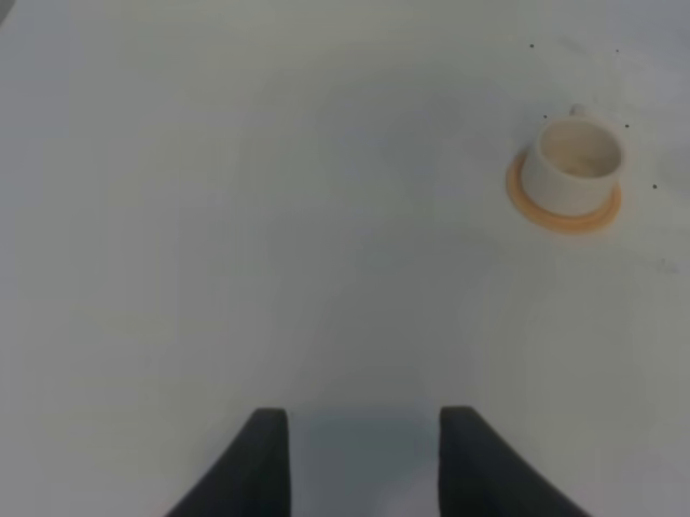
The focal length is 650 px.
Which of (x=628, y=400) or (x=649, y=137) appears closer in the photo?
(x=628, y=400)

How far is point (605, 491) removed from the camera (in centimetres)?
32.6

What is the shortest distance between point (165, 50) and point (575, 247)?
324 millimetres

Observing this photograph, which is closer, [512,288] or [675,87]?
[512,288]

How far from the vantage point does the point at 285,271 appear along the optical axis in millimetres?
390

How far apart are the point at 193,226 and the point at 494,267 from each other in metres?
0.185

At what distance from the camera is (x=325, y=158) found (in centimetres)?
43.8

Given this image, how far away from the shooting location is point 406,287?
385 millimetres

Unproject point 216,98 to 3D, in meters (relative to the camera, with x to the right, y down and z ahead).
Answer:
(-0.090, -0.111, 0.467)

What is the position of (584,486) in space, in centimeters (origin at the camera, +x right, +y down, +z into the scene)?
(11.9, 11.4, 32.7)

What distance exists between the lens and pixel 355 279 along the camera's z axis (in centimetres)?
38.8

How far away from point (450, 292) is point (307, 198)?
0.358ft

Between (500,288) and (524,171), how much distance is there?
81mm

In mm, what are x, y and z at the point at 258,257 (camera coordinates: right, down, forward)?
(-52, 2, 395)

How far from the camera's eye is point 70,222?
408 mm

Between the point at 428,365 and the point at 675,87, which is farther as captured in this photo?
the point at 675,87

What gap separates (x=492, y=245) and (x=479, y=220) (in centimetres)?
1.9

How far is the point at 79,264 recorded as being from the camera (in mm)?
392

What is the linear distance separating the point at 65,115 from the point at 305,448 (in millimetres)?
288

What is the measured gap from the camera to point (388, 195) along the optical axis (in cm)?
42.2

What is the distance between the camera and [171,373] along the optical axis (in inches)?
13.98
